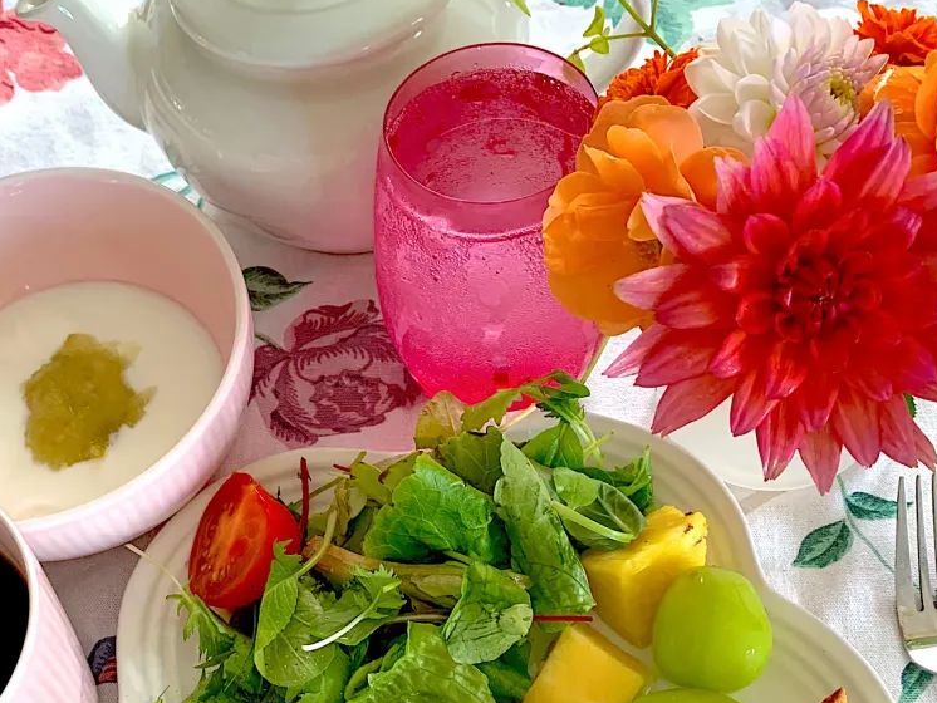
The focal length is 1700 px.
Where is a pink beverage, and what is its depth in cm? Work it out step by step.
Location: (477, 217)
Endpoints: (470, 401), (487, 44)
Span in pixels = √((487 − 470)² + (401 − 44)²) = 357 px
Physical span ≈ 8.9 cm
Depth = focal length × physical span / span in pixels = 1700 × 8.9 / 357 = 42.4 cm
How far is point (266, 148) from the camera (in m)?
0.434
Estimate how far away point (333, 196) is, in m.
0.451
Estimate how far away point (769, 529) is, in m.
0.449
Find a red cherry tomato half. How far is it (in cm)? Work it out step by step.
Location: (239, 542)
Endpoints: (214, 608), (260, 485)
Span in pixels = √((260 − 214)² + (608 − 485)²) = 131 px
Physical span ≈ 3.3 cm
Depth = focal length × physical span / span in pixels = 1700 × 3.3 / 131 = 42.8 cm
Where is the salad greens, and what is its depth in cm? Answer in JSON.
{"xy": [421, 590], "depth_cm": 42.0}
